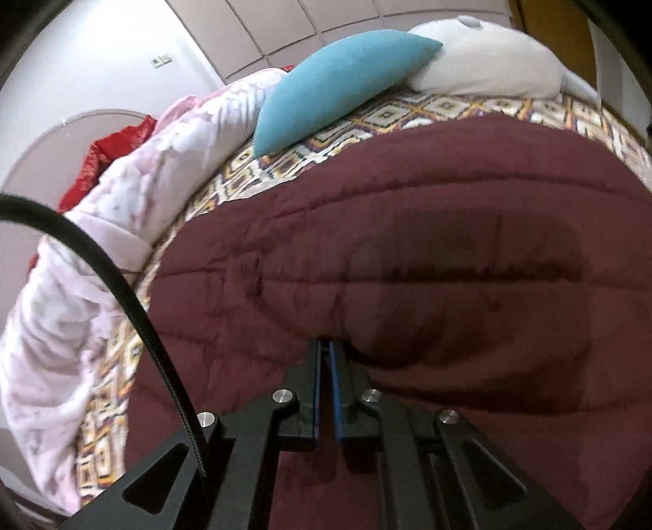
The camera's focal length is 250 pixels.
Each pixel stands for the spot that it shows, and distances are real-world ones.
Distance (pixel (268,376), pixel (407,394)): 6.7 cm
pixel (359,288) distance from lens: 11.4 cm
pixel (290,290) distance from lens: 13.1 cm
